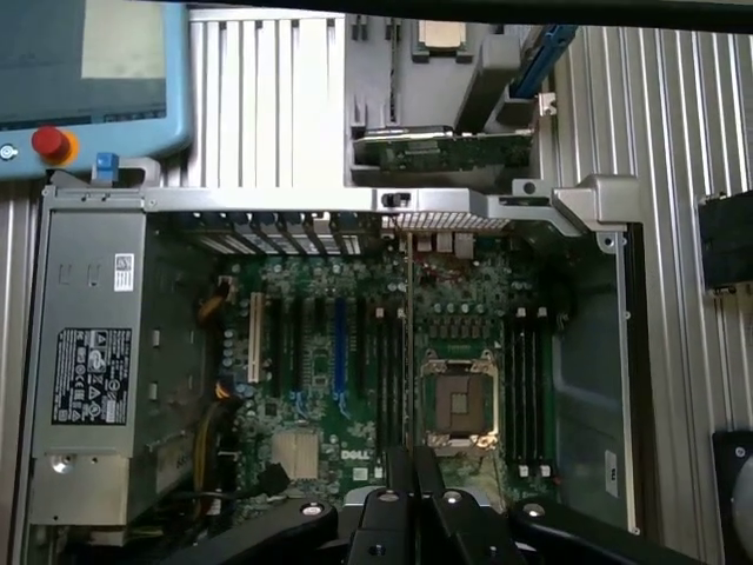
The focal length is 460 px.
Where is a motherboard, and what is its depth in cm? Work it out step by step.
Pixel: (320, 364)
Opposite edges: (217, 379), (549, 367)
Size in pixels = √((549 - 217)² + (379 - 367)²) = 332 px
Actual size ≈ 32.1 cm
Distance = focal length · actual size / size in pixels = 460 · 32.1 / 332 = 44.5 cm
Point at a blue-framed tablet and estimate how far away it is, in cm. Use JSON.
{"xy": [95, 71], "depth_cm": 46.9}
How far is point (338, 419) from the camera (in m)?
0.448
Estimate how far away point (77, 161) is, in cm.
45.0
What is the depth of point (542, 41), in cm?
37.5
